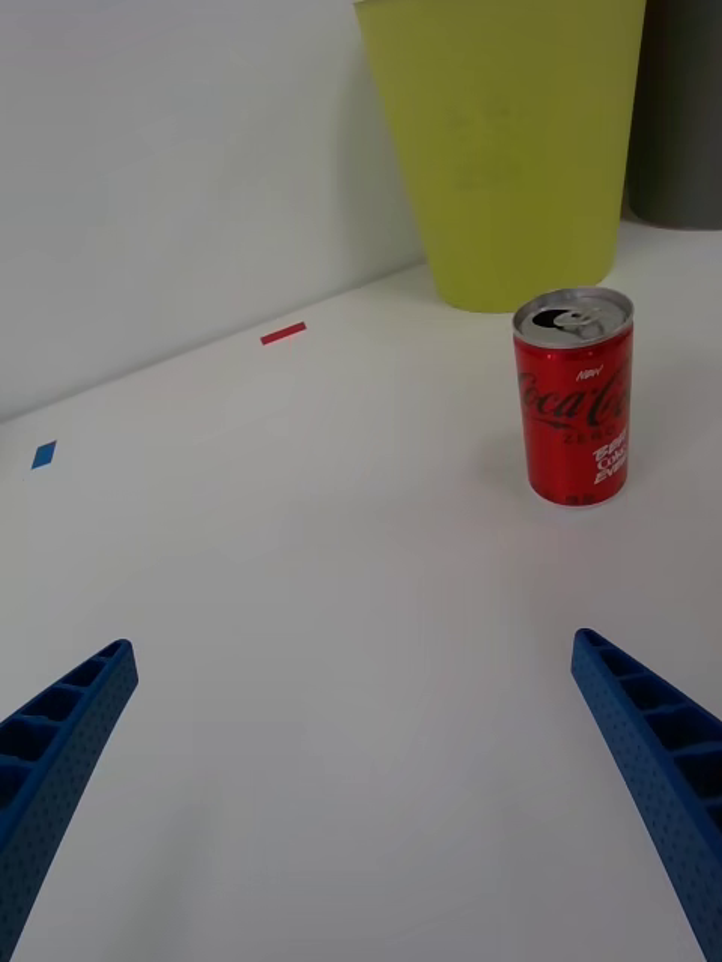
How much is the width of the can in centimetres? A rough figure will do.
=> 5
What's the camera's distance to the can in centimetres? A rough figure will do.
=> 27
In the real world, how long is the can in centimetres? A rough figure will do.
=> 11
